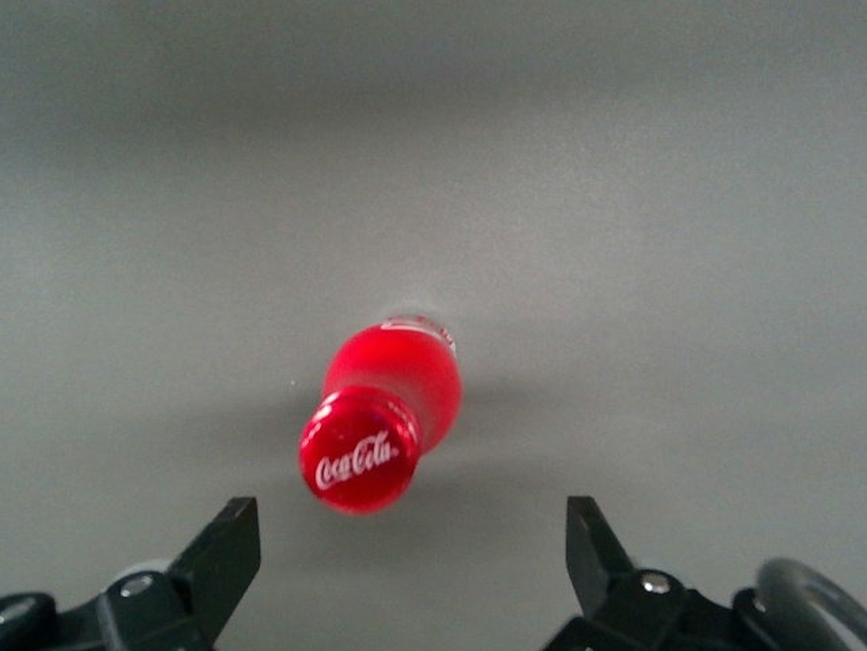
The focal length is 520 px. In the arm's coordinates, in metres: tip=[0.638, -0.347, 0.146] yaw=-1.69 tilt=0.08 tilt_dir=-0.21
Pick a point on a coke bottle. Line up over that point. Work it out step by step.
Coke bottle: at (385, 427)
Spot straight below the gripper: (406, 505)
Error right in the image ≈ -0.006 m
Error up in the image ≈ 0.023 m
Image right, in the arm's axes = (cos(yaw), sin(yaw)) = (cos(-1.69), sin(-1.69)) = (-0.119, -0.993)
Image up, in the arm's axes = (-sin(yaw), cos(yaw)) = (0.993, -0.119)
Move = error right · image right + error up · image up = -0.006 · (-0.119, -0.993) + 0.023 · (0.993, -0.119) = (0.024, 0.003) m
New position = tip + move = (0.638, -0.347) + (0.024, 0.003) = (0.662, -0.344) m
Length of the move = √(0.024² + 0.003²) = 0.024 m
Lined up before moving (within 0.02 m)? 0.024 ≥ 0.02, so no
